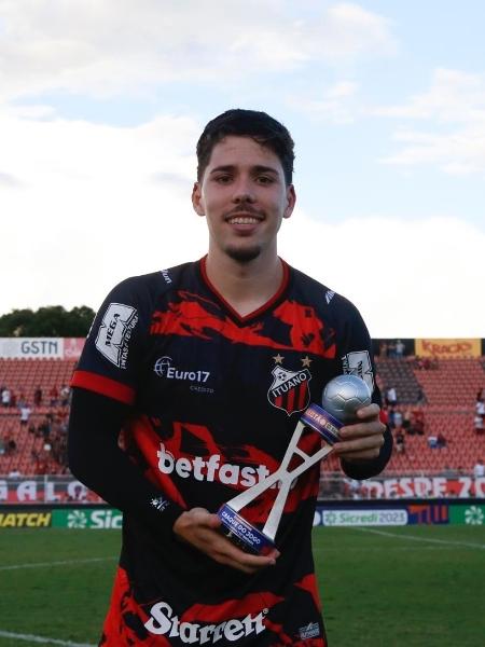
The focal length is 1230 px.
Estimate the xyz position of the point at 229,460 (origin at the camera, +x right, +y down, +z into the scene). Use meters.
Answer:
(-0.04, 0.44, 3.95)

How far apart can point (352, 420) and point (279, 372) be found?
0.37m

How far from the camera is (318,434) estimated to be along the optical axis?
3781 mm

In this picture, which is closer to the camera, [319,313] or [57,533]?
[319,313]

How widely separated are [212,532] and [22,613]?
423 inches

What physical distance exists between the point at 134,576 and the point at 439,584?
526 inches

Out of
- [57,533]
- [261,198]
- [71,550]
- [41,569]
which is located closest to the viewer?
[261,198]

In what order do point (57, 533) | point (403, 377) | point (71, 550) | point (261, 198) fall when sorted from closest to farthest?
point (261, 198)
point (71, 550)
point (57, 533)
point (403, 377)

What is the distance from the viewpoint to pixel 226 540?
12.0 feet

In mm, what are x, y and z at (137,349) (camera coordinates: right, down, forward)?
(-339, 85, 3975)

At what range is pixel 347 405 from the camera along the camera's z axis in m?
3.70

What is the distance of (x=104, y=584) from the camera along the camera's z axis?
16859mm

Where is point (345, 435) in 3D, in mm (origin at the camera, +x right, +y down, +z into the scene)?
(313, 339, 3740)

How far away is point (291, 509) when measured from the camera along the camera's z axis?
3990 millimetres

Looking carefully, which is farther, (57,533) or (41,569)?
(57,533)

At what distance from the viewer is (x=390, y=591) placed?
16.0 meters

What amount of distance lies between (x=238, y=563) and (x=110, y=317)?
90 centimetres

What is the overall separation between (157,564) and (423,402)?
46046 millimetres

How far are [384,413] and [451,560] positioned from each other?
17325 mm

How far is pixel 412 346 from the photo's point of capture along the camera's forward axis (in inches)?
2124

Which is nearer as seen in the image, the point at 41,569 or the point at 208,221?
the point at 208,221

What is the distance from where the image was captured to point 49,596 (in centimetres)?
1546

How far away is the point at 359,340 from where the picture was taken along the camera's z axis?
417cm
